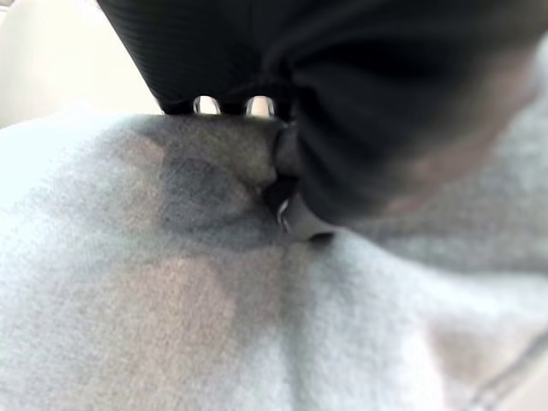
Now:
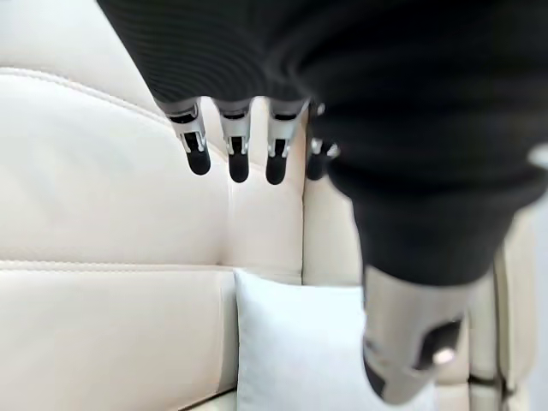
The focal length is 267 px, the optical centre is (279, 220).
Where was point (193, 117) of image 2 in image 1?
on the gripper
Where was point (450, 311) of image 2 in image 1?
moved
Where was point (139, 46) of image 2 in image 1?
on the gripper
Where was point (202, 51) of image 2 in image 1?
on the gripper
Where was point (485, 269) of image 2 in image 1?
on the gripper
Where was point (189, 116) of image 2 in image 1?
on the gripper
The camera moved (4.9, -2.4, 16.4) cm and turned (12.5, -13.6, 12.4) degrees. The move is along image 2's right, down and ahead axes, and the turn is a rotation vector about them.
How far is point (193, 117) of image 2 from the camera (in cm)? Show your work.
In image 1: it moves with the camera, so can't triangulate
Estimated depth ≈ 11.9 cm
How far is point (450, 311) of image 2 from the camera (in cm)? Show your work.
In image 1: it moved, so can't triangulate
Estimated depth ≈ 6.1 cm
